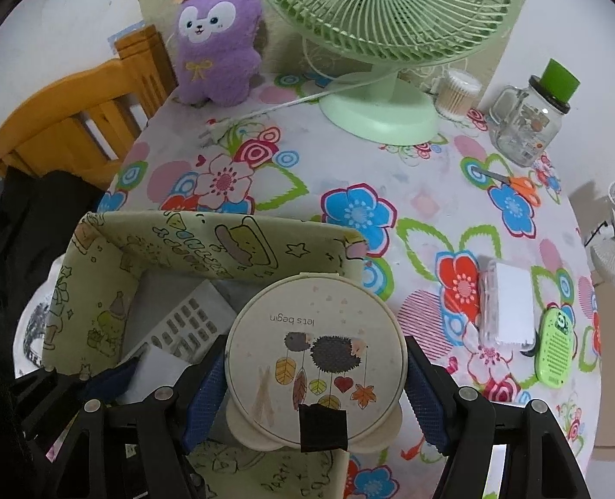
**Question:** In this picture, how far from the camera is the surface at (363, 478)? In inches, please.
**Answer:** ~6.0 inches

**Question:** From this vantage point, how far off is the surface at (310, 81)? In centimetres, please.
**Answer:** ~37.1 centimetres

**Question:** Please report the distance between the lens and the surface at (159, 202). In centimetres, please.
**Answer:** ~26.6 centimetres

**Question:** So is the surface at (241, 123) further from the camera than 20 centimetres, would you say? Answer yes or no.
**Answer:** Yes

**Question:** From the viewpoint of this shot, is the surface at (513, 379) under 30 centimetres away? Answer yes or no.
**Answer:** Yes

